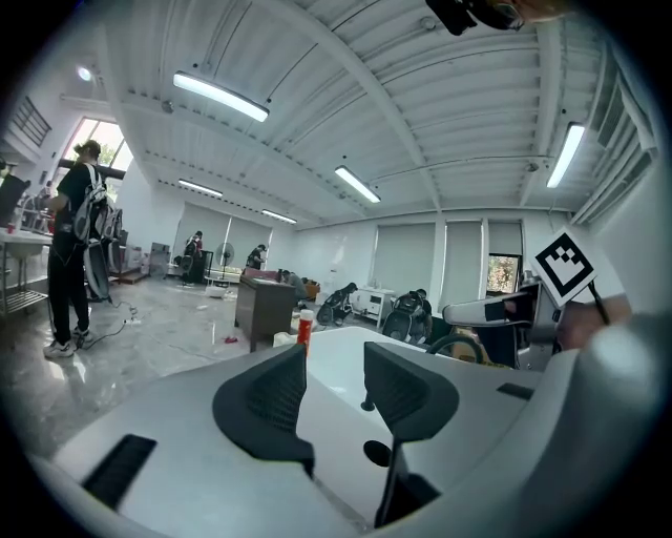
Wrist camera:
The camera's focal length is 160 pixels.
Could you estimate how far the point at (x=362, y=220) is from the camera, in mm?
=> I'd say 5884 mm.
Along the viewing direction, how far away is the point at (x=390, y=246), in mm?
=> That's 5171 mm.
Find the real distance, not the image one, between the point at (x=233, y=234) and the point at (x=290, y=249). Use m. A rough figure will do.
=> I get 2.42 m.
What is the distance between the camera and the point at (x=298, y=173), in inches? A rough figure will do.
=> I'd say 135 in.
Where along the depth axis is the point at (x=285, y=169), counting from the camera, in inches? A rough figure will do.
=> 130 in.
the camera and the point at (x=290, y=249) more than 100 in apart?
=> yes
